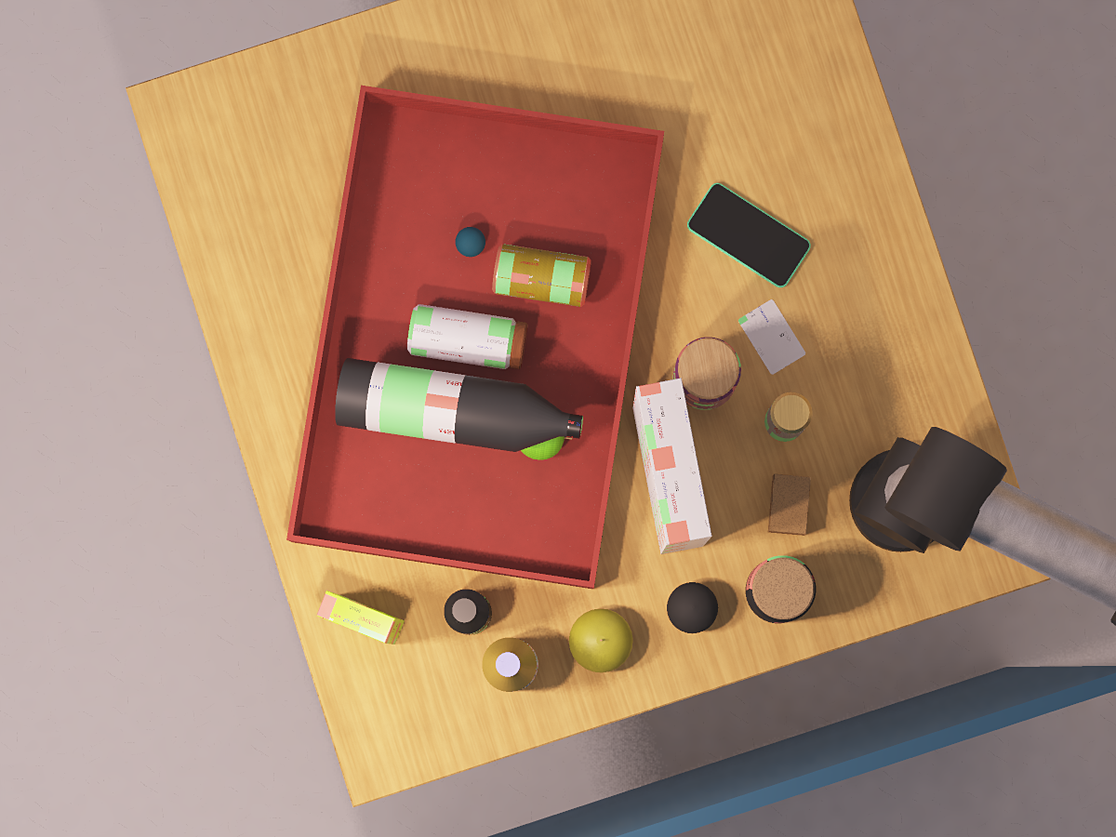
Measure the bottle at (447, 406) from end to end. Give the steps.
True span ~ 31.4 cm
Edges: (337, 390), (581, 427)
Span in the image = sqrt((581 - 337)**2 + (427 - 390)**2) = 247 px
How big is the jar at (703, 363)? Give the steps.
True span ~ 9.0 cm
Edges: (692, 341), (724, 403)
Span in the image = sqrt((724 - 692)**2 + (403 - 341)**2) = 70 px
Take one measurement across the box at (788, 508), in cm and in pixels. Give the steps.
True span ~ 7.5 cm
Edges: (787, 533), (791, 475)
Span in the image = sqrt((791 - 787)**2 + (533 - 475)**2) = 58 px
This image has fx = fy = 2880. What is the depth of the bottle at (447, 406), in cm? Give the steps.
Depth = focal length * true span / span in the image = 2880 * 31.4 / 247 = 366.1 cm
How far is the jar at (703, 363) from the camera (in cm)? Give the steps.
Depth = focal length * true span / span in the image = 2880 * 9.0 / 70 = 370.3 cm
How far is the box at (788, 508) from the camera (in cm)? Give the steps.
Depth = focal length * true span / span in the image = 2880 * 7.5 / 58 = 372.4 cm
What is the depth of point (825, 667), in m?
4.512
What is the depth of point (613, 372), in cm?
379.5
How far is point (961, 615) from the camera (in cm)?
451.7
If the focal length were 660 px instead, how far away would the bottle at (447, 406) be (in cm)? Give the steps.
Depth = focal length * true span / span in the image = 660 * 31.4 / 247 = 83.9 cm
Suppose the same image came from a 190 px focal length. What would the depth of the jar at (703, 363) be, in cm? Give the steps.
Depth = focal length * true span / span in the image = 190 * 9.0 / 70 = 24.4 cm
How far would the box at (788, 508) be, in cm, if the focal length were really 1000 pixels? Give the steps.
Depth = focal length * true span / span in the image = 1000 * 7.5 / 58 = 129.3 cm
